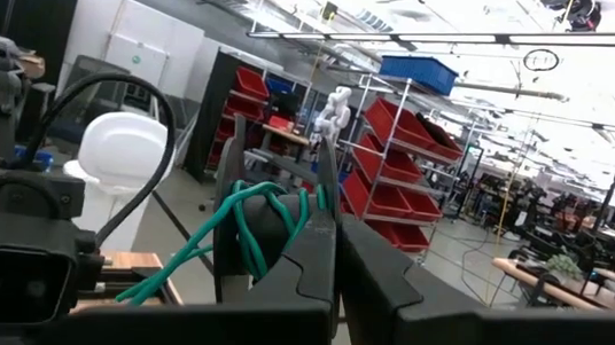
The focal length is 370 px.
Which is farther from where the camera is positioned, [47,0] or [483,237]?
[483,237]

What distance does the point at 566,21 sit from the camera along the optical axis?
136.69 inches

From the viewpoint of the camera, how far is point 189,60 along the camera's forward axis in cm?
469.3

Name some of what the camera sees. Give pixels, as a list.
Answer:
- green cord (249, 238)

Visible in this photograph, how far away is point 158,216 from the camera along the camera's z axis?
3174mm

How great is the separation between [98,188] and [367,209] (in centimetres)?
201.8

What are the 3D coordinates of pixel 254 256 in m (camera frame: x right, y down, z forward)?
(-0.016, 0.026, 0.114)

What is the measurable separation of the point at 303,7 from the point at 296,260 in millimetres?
5528

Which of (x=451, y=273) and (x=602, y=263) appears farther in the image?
(x=451, y=273)

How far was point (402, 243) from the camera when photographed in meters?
3.530

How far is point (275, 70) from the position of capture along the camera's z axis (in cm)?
521.5

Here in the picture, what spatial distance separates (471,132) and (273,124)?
2.863m

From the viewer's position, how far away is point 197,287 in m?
2.297

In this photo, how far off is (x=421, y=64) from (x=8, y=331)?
3.101 metres

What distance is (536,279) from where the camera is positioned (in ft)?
6.249

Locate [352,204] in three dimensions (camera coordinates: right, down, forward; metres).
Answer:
(0.387, 0.273, 3.189)

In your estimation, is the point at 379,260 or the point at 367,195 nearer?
the point at 379,260

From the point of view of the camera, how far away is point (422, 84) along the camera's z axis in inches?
116.84
